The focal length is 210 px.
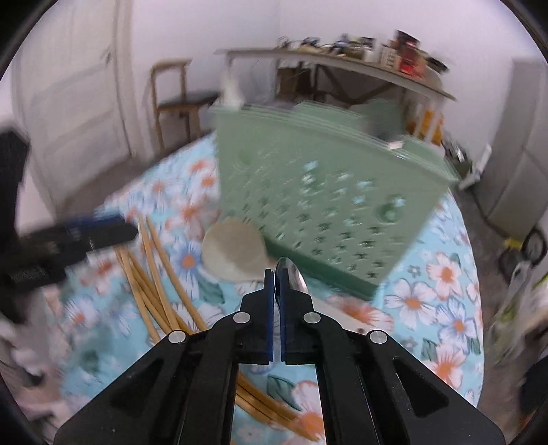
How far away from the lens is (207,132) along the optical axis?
5.343ft

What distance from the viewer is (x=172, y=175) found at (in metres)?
0.275

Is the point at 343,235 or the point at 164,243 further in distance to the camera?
the point at 164,243

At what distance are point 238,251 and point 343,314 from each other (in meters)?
0.100

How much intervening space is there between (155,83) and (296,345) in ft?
4.793

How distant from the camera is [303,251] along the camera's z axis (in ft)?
0.508

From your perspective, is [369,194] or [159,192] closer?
[369,194]

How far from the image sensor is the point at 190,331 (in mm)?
139

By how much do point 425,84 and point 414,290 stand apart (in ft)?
2.565

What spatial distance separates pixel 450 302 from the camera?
6.34 inches

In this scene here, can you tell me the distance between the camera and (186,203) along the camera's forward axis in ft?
0.747

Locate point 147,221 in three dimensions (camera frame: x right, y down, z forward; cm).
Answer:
(-15.5, -0.4, 21.1)

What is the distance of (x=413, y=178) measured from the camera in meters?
0.085

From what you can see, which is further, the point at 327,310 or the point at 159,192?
the point at 159,192

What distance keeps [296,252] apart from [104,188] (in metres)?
1.480

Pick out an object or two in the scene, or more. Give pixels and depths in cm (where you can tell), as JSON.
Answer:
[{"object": "metal spoon", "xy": [295, 274]}, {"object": "holder", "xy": [325, 205], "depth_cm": 12.1}, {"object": "chopsticks", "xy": [154, 284], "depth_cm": 16.1}, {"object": "ladle", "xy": [233, 253], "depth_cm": 16.8}]

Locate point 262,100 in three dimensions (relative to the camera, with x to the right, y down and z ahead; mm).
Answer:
(-101, -730, 1079)

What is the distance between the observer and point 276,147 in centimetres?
11.1
